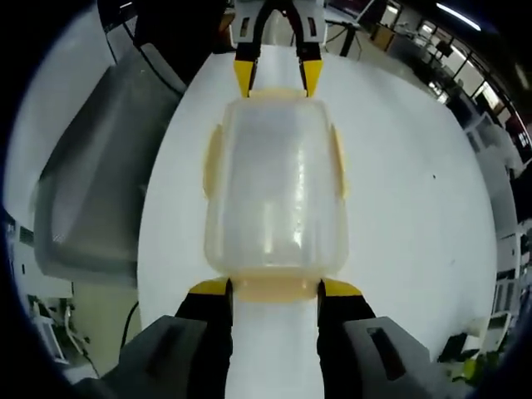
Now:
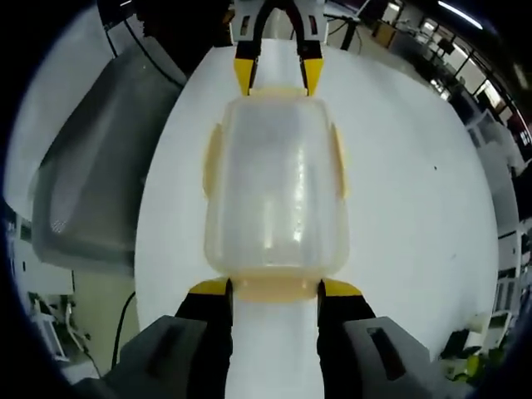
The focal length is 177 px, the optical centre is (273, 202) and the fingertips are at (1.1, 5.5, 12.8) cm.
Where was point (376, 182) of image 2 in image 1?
[375, 189]
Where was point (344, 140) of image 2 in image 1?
[344, 142]
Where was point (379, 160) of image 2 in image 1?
[378, 167]
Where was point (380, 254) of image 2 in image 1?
[378, 261]
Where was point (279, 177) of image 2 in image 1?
[279, 178]
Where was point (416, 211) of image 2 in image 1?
[413, 217]
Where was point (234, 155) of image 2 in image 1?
[235, 156]
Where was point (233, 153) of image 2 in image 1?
[234, 154]
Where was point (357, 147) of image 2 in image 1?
[356, 155]
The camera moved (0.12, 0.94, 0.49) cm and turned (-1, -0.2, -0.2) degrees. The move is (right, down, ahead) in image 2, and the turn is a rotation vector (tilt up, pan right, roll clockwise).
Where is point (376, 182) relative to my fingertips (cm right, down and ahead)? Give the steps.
In image 1: (375, 189)
Lens distortion: too large to triangulate
Estimated depth ≈ 24.5 cm
Right of the camera ≈ 16.5 cm
Down from the camera ≈ -3.2 cm
From the fingertips = (right, down, depth) - fingertips = (16.5, -3.2, 24.5) - (1.1, 5.5, 12.8) = (15.4, -8.7, 11.7) cm
Would the fingertips close on that exact spot? no
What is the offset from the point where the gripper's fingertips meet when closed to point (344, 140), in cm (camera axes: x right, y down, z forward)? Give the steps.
In image 1: (344, 142)
Lens distortion: small
Without the rotation = (344, 142) rotated by (1, 0.2, 0.2) degrees = (345, 139)
Parallax in x = 345 - 344 = 1 px, too small to triangulate
Estimated depth ≈ 26.5 cm
Right of the camera ≈ 11.9 cm
Down from the camera ≈ -10.5 cm
From the fingertips = (right, down, depth) - fingertips = (11.9, -10.5, 26.5) - (1.1, 5.5, 12.8) = (10.8, -16.0, 13.7) cm
Would the fingertips close on that exact spot? no
